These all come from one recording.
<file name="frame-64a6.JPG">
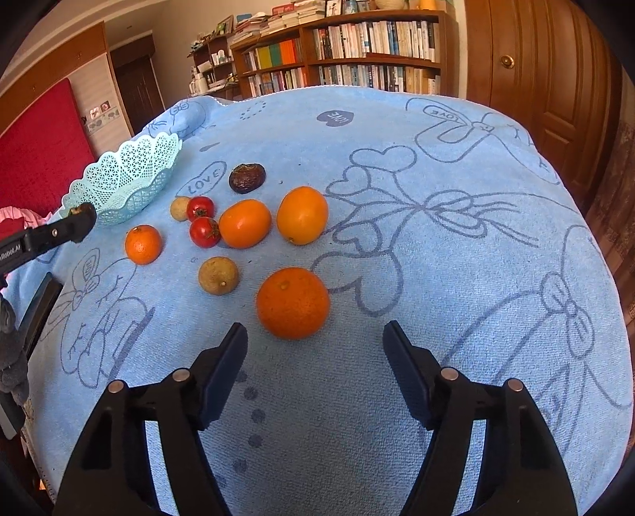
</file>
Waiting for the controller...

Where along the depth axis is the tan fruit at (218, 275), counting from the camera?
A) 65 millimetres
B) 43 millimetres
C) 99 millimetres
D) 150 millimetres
D
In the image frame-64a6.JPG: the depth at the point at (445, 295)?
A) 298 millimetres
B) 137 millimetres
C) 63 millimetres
B
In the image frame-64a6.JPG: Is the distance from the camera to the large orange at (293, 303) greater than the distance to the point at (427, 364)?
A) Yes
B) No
A
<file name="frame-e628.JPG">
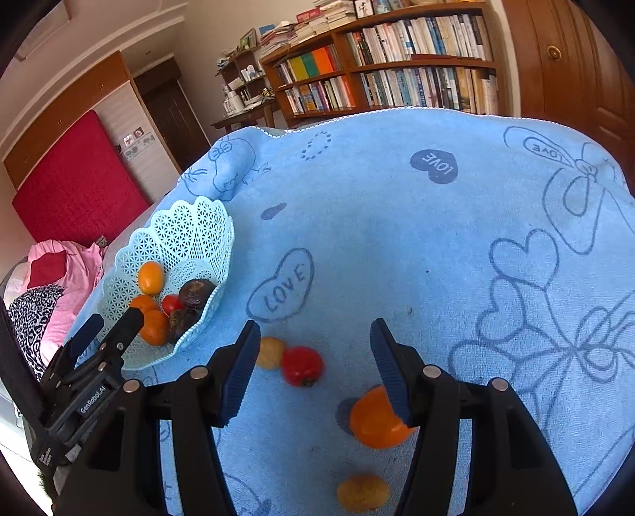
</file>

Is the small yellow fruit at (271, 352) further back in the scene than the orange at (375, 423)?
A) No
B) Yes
B
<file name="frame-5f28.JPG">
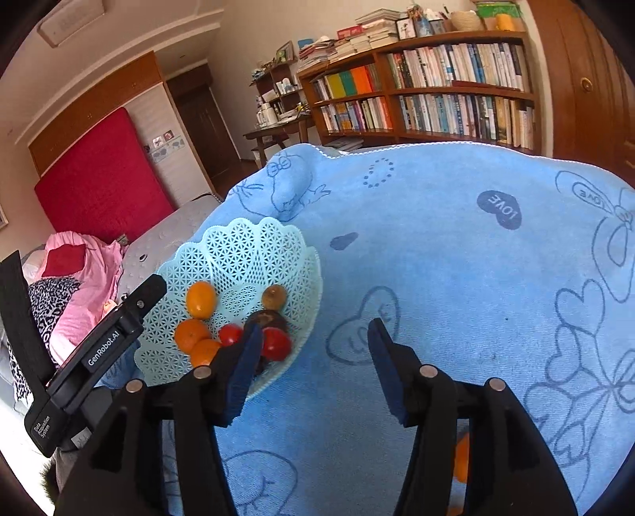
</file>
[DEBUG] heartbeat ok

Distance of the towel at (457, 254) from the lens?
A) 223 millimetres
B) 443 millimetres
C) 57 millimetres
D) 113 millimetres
A
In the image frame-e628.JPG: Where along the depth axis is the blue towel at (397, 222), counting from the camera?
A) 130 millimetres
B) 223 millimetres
B
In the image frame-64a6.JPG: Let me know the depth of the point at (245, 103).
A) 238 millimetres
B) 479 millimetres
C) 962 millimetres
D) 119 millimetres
B
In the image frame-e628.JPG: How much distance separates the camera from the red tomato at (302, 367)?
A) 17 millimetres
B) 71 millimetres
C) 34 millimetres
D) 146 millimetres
D
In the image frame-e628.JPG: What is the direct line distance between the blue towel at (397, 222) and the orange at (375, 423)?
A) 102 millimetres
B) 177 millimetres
B
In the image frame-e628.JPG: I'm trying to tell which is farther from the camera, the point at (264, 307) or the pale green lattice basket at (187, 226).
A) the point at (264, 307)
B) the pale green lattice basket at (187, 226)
B
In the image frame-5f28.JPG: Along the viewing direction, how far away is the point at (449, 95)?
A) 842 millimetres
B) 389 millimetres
A
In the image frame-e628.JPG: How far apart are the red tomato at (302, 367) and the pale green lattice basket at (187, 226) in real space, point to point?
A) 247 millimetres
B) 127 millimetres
A
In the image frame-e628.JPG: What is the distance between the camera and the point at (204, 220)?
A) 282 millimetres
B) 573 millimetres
A
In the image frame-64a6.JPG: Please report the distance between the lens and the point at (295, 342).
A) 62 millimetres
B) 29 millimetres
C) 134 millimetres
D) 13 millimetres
C
